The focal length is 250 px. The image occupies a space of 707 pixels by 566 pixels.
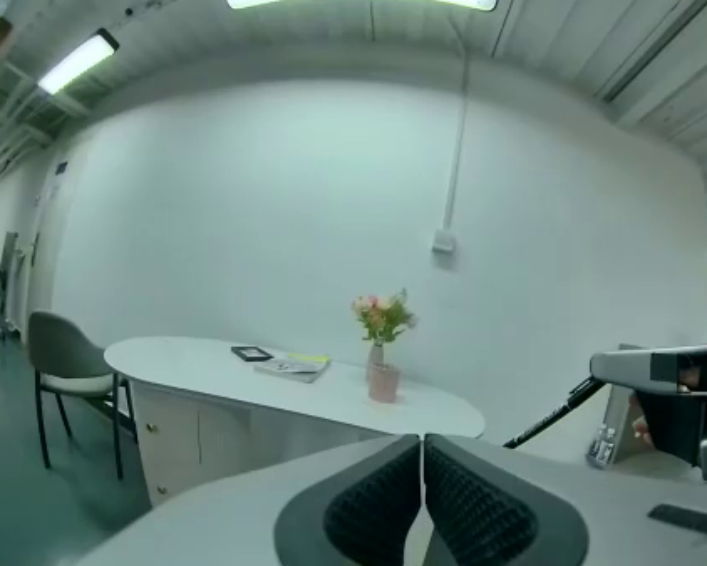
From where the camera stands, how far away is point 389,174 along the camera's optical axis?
3.776 ft

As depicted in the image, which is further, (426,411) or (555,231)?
(555,231)

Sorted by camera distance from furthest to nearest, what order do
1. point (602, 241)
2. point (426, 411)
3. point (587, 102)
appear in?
1. point (587, 102)
2. point (602, 241)
3. point (426, 411)

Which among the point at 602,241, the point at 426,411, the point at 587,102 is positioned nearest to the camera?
the point at 426,411

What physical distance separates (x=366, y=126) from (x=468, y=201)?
2.105ft

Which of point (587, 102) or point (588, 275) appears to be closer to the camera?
point (588, 275)

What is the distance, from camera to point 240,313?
124.9 centimetres

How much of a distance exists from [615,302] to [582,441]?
759 mm

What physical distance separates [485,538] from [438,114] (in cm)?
149.0

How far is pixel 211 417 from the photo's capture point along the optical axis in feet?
2.142

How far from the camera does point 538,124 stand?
1019 millimetres

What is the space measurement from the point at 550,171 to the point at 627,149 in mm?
675

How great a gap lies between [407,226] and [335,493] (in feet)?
3.662

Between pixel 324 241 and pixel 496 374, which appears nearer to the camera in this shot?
pixel 496 374

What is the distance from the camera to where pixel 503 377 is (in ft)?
3.042

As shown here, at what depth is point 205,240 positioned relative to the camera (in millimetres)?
1350

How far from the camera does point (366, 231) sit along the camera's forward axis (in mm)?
1144

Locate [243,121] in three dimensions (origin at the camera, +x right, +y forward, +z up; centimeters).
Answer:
(-67.4, 139.5, 93.9)

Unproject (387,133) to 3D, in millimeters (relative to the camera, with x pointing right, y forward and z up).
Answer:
(138, 1181, 746)

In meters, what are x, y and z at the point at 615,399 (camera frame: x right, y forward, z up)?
(1.262, 0.731, -0.560)

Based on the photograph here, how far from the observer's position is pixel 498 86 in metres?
1.092

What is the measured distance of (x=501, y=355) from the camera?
0.941 meters

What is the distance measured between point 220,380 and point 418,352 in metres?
0.746
